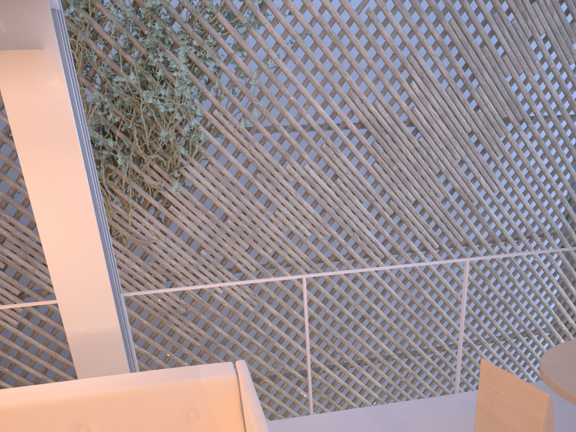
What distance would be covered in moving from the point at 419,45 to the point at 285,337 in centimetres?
191

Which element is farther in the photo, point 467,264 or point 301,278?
point 301,278

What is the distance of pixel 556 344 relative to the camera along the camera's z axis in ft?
13.3

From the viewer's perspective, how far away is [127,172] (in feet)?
9.64

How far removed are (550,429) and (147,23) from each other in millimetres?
2751

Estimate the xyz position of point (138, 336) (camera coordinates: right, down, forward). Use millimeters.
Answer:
(-944, 711, 2937)

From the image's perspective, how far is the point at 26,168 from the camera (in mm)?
1312

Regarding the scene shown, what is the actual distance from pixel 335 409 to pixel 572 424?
7.23ft

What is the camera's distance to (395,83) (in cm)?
464

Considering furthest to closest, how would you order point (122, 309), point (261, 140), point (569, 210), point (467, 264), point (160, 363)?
point (569, 210) > point (261, 140) > point (160, 363) > point (467, 264) > point (122, 309)

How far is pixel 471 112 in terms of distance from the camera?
11.5 ft

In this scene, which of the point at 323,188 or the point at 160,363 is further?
the point at 323,188

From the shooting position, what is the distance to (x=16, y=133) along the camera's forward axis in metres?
1.31

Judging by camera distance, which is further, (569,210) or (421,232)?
(569,210)

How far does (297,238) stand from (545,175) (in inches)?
77.5

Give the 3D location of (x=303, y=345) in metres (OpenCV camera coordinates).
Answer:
(0.11, 0.85, 3.27)

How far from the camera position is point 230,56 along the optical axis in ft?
10.0

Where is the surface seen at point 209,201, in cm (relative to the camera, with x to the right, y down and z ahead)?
(-66, -10, 436)

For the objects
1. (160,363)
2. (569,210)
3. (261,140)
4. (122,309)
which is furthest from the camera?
(569,210)

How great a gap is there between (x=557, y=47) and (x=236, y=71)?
210 cm

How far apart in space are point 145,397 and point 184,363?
2.06 m

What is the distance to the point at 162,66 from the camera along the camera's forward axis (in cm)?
294

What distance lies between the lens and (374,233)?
15.3 ft
